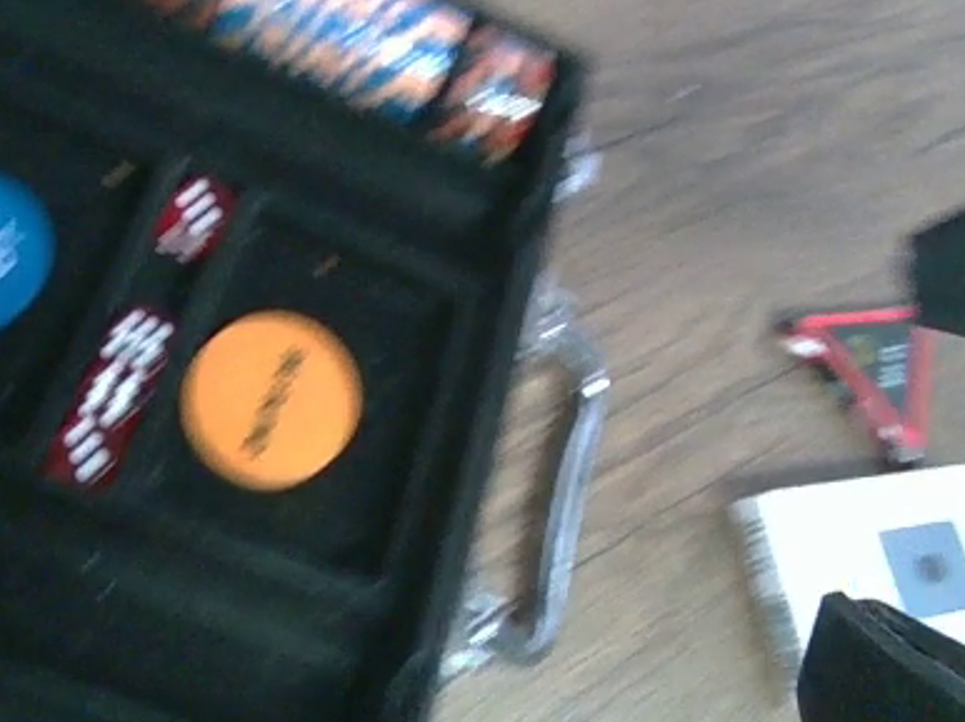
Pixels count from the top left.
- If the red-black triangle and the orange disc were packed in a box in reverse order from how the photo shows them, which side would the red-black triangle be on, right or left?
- Left
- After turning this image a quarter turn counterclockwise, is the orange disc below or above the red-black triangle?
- Below
